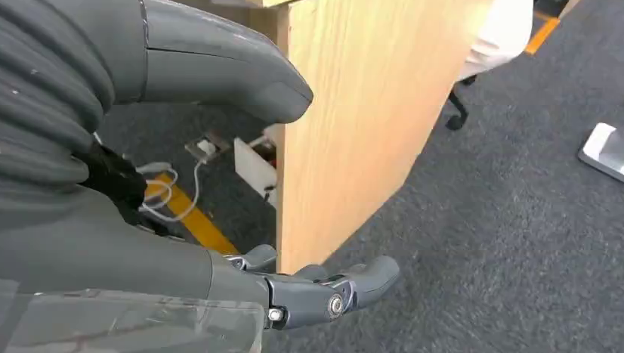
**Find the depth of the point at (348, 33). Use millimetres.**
374

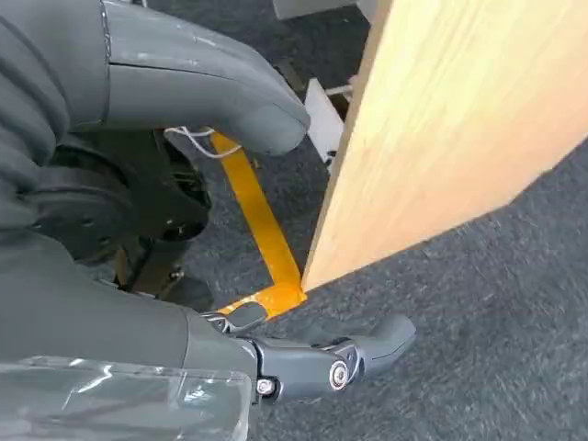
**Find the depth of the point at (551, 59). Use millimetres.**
425

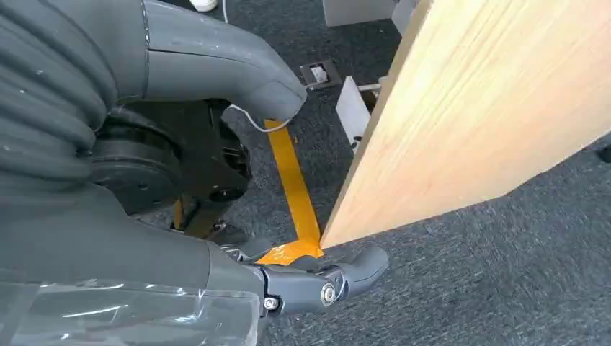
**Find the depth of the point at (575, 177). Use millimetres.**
939

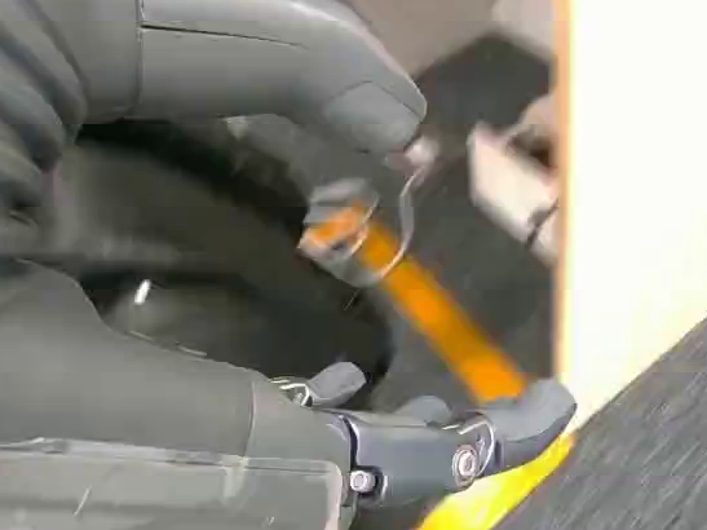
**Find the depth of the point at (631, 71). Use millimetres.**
316

